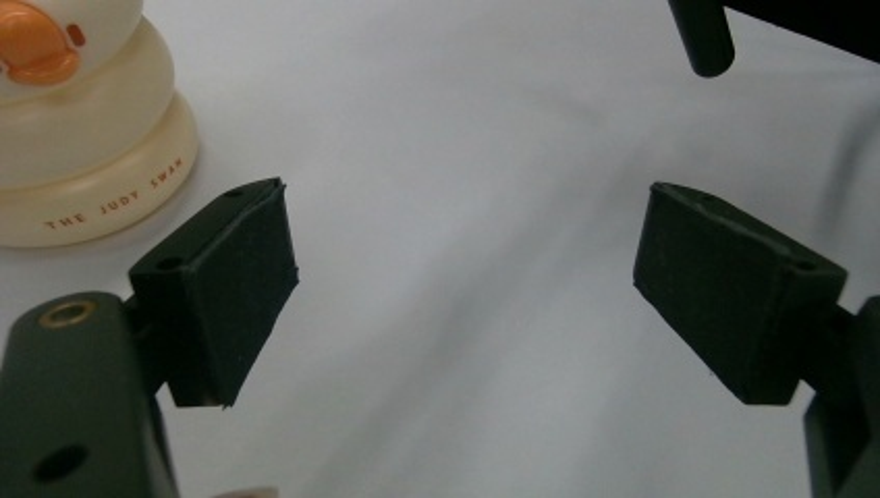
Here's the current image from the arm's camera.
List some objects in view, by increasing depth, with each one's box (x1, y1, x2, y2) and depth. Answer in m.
1. black plastic part: [0, 293, 176, 498]; 0.053 m
2. black plastic part: [129, 178, 299, 407]; 0.077 m
3. black plastic part: [635, 183, 847, 405]; 0.086 m
4. cream duck figurine: [0, 0, 197, 247]; 0.154 m
5. black plastic part: [668, 0, 735, 77]; 0.178 m

